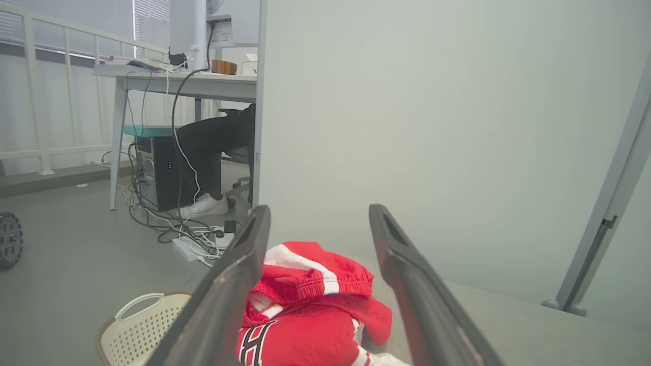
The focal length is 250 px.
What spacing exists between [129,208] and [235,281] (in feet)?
5.916

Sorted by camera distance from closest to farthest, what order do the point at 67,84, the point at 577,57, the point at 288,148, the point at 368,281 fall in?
1. the point at 368,281
2. the point at 577,57
3. the point at 288,148
4. the point at 67,84

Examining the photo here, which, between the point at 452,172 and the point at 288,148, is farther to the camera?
the point at 288,148

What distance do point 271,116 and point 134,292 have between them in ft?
2.515

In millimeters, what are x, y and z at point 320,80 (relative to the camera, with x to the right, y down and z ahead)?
(-17, -342, 753)

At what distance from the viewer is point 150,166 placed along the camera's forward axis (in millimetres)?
1382

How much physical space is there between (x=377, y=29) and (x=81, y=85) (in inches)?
86.17

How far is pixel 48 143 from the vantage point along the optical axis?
63.90 inches

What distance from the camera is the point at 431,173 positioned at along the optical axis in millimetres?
706

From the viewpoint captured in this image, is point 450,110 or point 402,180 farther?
point 402,180

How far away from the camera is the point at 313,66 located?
0.752m

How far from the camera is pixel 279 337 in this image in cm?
24.1

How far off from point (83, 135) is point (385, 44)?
90.07 inches

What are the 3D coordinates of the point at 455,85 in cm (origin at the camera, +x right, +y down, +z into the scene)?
(33.5, -28.1, 64.1)

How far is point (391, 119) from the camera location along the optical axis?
2.334ft

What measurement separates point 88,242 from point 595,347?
1.640m

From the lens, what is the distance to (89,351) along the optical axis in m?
0.605

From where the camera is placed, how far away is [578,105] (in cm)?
56.0

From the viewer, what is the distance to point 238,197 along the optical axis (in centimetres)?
174.1

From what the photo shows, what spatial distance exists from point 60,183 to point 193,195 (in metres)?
1.017

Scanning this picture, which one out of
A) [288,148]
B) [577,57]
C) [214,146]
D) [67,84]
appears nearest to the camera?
[577,57]

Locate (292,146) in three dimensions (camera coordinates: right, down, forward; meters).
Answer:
(-0.112, -0.157, 0.831)
